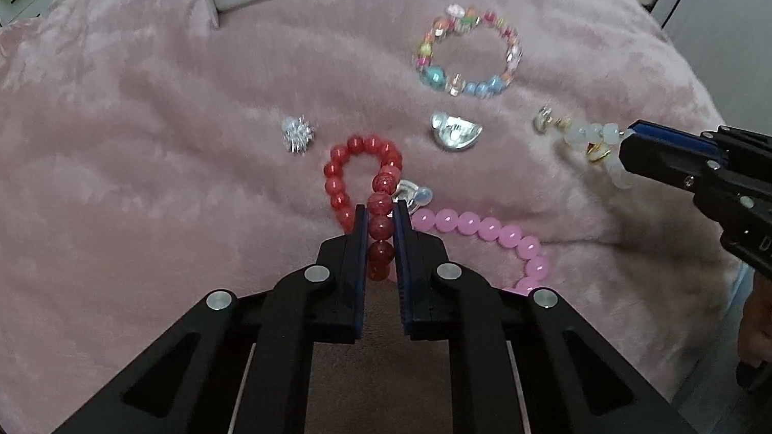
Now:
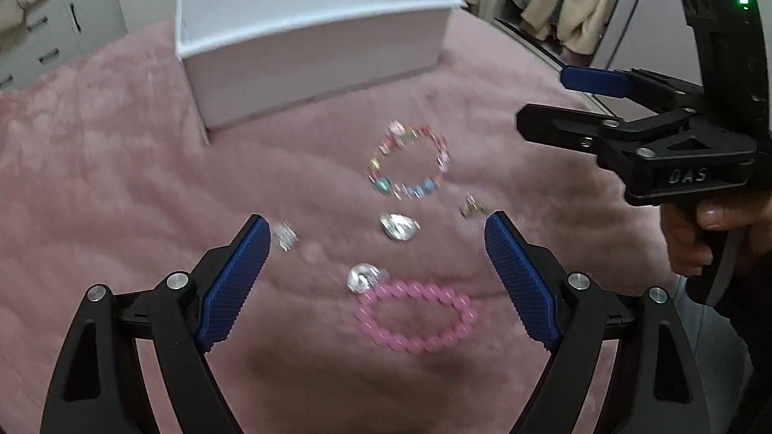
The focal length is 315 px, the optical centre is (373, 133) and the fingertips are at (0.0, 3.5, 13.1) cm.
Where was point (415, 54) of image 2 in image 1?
out of view
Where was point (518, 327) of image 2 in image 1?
[590, 292]
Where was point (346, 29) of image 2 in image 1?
out of view
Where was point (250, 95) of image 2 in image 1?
out of view
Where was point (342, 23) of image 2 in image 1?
out of view
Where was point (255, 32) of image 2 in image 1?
out of view
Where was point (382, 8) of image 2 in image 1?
out of view
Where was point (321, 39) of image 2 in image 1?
out of view
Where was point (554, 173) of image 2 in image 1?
[638, 97]
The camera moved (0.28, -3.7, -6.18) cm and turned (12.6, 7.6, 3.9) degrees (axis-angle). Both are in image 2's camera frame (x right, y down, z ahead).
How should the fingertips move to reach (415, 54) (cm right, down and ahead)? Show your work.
In image 1: out of view, so can't triangulate
Estimated depth ≈ 34.6 cm
Right of the camera ≈ 4.7 cm
Down from the camera ≈ -9.0 cm
Offset = (right, down, depth) - fingertips = (4.7, -9.0, 34.6) - (0.0, 3.5, 13.1) = (4.7, -12.5, 21.5) cm
Would the fingertips close on that exact spot? no
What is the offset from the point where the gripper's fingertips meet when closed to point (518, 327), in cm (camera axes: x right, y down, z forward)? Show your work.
In image 1: (590, 292)
Lens distortion: too large to triangulate
Estimated depth ≈ 17.9 cm
Right of the camera ≈ 10.5 cm
Down from the camera ≈ 14.1 cm
Offset = (right, down, depth) - fingertips = (10.5, 14.1, 17.9) - (0.0, 3.5, 13.1) = (10.5, 10.6, 4.8) cm
Would the fingertips close on that exact spot? no
